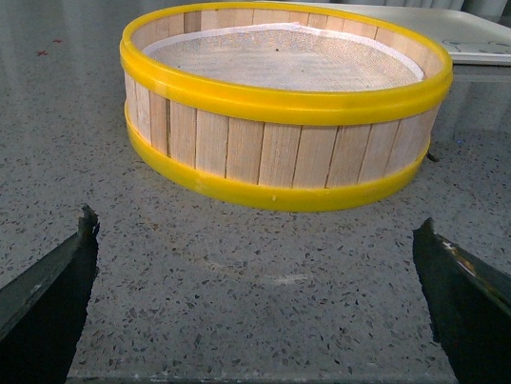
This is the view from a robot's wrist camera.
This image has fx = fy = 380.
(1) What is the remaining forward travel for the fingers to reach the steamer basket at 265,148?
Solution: ~8.6cm
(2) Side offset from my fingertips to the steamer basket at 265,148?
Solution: right: 1.5cm
